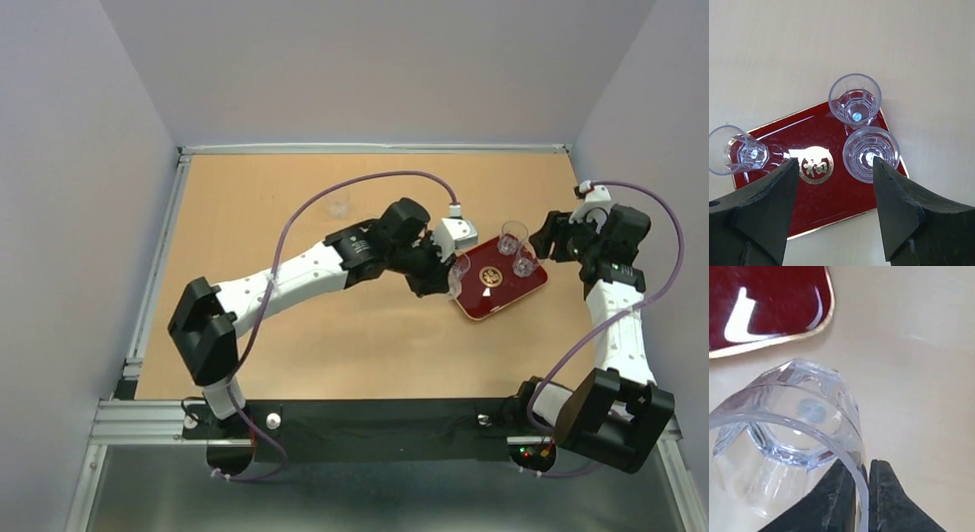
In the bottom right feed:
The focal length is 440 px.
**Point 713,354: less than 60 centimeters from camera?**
Yes.

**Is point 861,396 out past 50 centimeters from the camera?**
No.

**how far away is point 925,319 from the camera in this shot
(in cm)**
Approx. 37 centimeters.

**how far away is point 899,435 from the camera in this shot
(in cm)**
Approx. 35 centimeters.

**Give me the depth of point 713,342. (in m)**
Approx. 0.33 meters.

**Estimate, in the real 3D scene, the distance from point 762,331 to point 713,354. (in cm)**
Approx. 4 centimeters.

